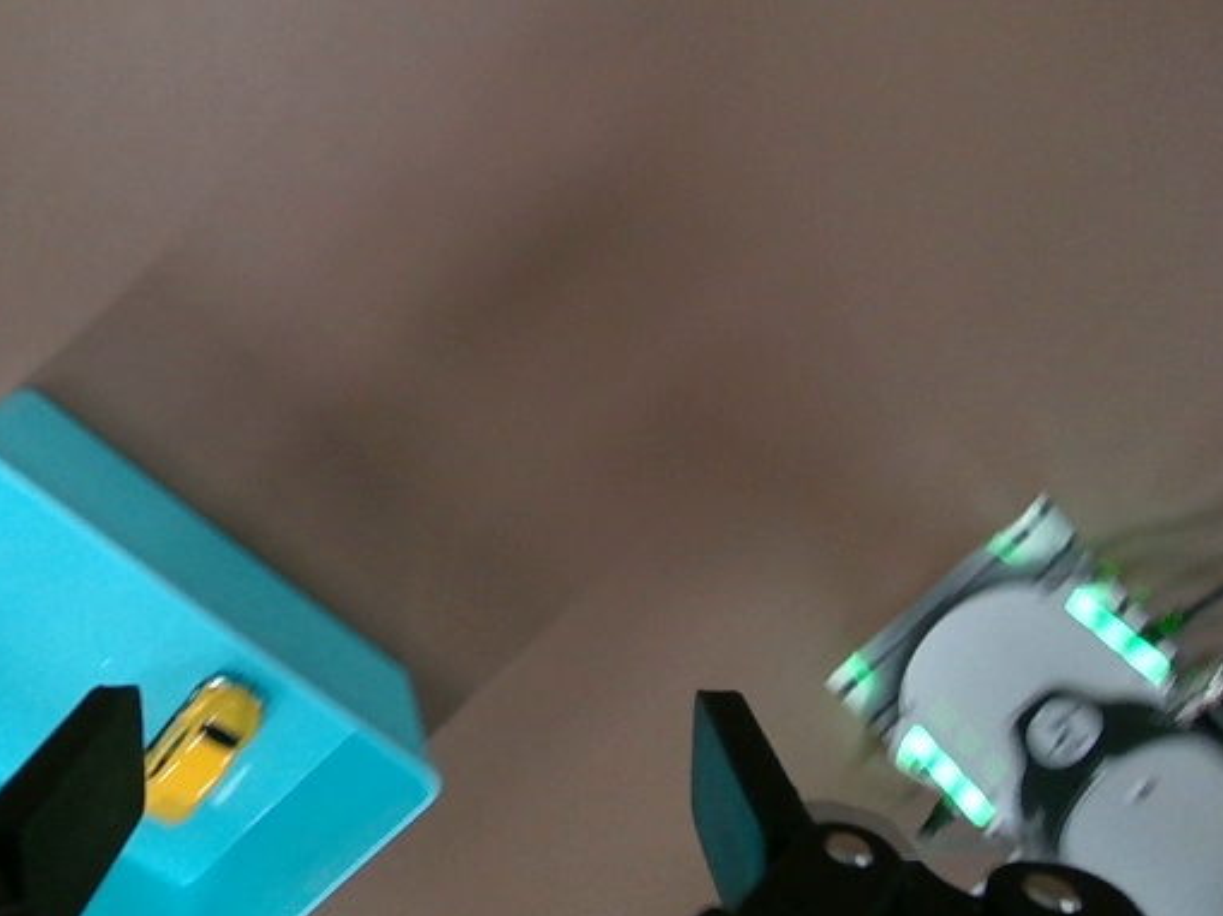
line length the car at (203, 746) to the bin at (294, 628) (centimetres) = 10.0
the car width across (centimetres) = 4.6
length of the car (centimetres) = 9.9
